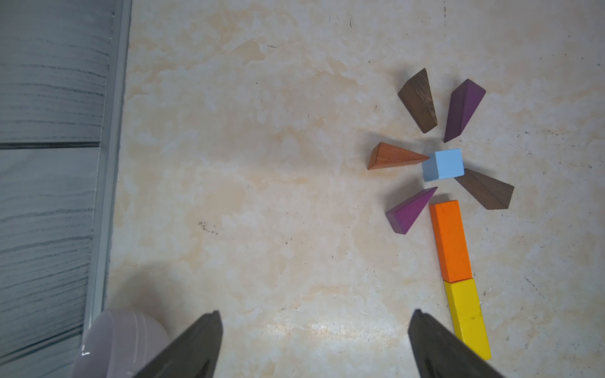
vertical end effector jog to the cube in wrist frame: Up: 0.015 metres
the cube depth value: 0.238 metres
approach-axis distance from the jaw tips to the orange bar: 0.141 metres
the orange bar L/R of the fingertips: Right
